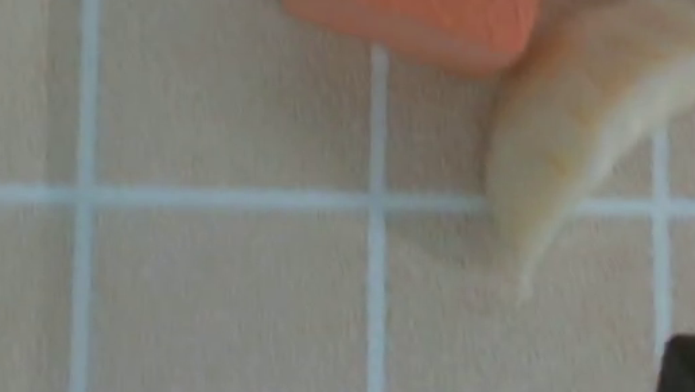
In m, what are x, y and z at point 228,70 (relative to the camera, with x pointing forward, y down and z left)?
(0.205, -0.021, 0.020)

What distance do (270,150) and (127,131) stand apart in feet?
0.079

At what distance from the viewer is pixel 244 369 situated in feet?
0.667

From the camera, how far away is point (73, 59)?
7.91 inches

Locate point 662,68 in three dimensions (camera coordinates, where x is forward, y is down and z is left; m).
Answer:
(0.214, -0.022, -0.055)

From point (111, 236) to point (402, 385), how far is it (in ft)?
0.179

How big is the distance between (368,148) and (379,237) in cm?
1.5

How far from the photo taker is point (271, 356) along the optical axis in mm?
204

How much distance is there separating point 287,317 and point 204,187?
0.026 meters

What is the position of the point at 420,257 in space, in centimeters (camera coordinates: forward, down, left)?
(20.8, 1.0, -1.2)

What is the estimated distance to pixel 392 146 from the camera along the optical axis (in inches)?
8.20

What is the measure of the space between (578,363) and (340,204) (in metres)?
0.049

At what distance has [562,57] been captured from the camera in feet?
0.695

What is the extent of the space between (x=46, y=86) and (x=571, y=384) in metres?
0.102

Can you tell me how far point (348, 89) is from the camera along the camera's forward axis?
208 millimetres

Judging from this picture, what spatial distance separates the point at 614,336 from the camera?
0.697 feet

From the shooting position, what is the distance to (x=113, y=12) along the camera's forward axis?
202mm

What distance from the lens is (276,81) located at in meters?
0.206
